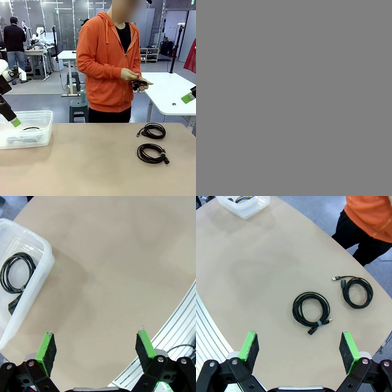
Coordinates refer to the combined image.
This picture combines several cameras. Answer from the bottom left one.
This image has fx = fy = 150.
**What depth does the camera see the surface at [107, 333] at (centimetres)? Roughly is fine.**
Roughly 42 centimetres.

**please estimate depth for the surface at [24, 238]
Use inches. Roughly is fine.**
Roughly 15 inches.

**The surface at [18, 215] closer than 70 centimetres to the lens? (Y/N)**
Y.

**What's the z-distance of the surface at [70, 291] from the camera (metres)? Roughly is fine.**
Roughly 0.42 metres.

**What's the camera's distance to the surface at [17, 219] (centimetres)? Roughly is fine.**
Roughly 43 centimetres.

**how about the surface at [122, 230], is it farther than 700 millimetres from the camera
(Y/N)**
N.

